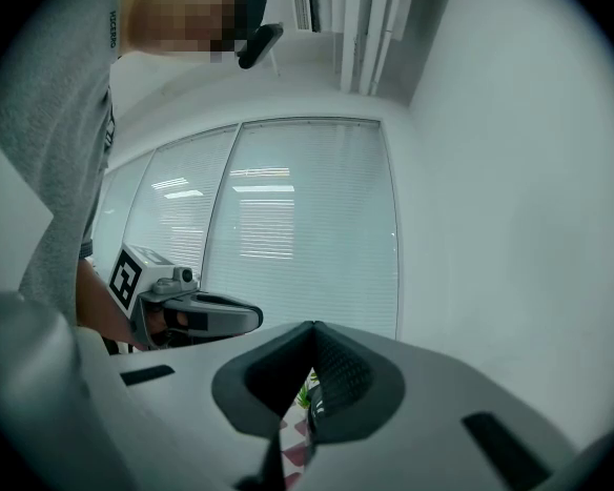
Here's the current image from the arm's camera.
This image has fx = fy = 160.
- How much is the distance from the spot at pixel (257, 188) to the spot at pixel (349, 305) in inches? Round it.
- 32 inches
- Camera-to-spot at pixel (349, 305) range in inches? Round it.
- 28 inches
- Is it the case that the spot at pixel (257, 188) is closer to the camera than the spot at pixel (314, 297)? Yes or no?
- no
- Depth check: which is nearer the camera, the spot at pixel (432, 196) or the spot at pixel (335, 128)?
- the spot at pixel (432, 196)
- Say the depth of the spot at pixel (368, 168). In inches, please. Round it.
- 33 inches
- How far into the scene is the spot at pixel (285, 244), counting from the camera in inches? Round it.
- 31 inches
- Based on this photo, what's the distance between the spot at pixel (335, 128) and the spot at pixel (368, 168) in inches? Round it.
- 15 inches
